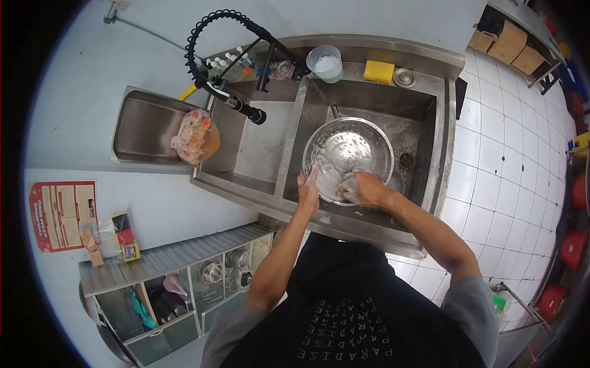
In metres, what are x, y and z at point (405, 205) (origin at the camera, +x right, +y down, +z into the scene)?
(0.212, 0.052, 0.397)

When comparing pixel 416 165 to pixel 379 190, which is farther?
pixel 416 165

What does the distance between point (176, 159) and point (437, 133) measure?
126.1 centimetres

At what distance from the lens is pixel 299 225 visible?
18.40 inches

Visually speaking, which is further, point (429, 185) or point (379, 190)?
point (429, 185)

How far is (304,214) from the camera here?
47.3 cm

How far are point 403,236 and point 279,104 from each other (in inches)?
38.59

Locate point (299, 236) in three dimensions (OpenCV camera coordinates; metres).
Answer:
(-0.035, 0.137, 0.469)

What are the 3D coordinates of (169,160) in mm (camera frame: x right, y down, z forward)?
(-818, -129, 847)

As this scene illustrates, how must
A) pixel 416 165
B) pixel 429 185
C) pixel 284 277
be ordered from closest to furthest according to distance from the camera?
pixel 284 277, pixel 429 185, pixel 416 165

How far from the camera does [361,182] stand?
0.456m

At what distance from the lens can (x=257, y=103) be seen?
1.140 metres

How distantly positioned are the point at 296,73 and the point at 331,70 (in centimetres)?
12.8

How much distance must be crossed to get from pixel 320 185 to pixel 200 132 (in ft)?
2.348

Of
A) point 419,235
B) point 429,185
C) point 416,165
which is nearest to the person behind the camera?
point 419,235

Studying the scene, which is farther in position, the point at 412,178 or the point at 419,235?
the point at 412,178

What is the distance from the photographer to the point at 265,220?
1.988 meters

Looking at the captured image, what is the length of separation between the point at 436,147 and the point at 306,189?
1.518 ft

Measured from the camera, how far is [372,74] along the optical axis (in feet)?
1.916

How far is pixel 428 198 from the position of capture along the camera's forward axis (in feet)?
1.789

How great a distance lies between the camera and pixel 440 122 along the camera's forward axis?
52.6 centimetres

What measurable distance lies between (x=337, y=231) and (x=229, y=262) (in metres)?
1.114

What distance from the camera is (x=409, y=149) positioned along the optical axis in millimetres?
841
